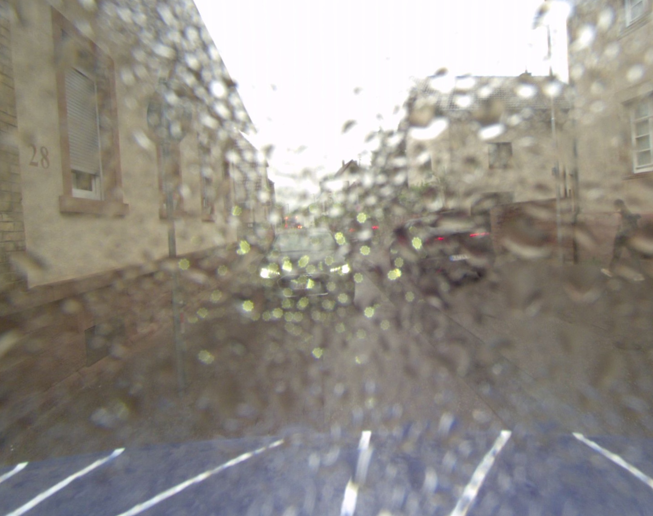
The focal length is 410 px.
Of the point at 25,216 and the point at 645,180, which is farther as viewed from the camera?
the point at 645,180

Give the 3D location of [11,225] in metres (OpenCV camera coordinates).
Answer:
(-2.61, -0.29, 3.75)

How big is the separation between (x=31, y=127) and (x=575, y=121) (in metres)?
10.5

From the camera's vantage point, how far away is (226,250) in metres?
12.2

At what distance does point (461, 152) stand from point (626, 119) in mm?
12322

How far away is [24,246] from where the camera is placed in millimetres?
3901

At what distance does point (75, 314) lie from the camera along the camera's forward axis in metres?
4.60

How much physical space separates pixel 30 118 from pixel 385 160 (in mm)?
25133

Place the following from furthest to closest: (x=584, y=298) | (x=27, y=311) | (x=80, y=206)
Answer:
(x=584, y=298)
(x=80, y=206)
(x=27, y=311)

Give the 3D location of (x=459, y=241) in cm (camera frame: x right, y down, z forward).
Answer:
(266, -33, 784)

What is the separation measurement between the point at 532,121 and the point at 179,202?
733 inches

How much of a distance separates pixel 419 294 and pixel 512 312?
2.39 m

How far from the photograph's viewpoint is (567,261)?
10217 millimetres

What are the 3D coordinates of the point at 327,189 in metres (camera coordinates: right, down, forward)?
(0.74, -11.77, 70.17)

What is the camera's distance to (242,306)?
8865mm

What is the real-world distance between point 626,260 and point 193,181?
353 inches

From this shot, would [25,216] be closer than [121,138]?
Yes

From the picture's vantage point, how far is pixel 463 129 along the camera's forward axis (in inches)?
773

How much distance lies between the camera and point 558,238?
10503 millimetres

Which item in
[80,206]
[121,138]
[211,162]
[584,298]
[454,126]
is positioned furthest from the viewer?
[454,126]

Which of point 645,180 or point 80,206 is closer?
point 80,206

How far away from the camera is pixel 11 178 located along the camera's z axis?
377 cm

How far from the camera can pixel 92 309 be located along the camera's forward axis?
4.93 metres
